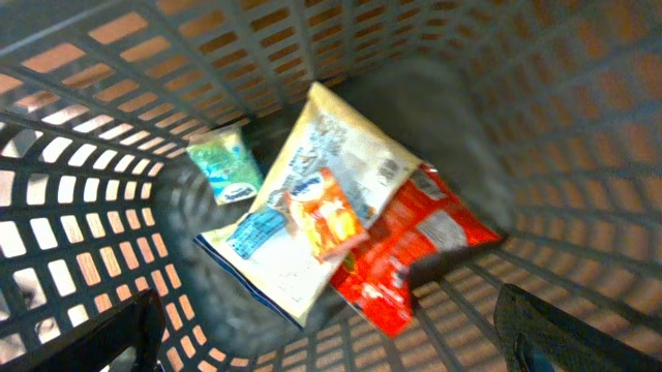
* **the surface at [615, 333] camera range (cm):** 19.1
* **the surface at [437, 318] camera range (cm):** 27.8
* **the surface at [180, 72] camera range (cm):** 21.9
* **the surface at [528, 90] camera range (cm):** 26.1
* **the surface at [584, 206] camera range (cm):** 25.3
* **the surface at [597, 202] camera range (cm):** 23.9
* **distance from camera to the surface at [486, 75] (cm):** 30.4
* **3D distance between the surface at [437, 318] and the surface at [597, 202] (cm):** 14.9
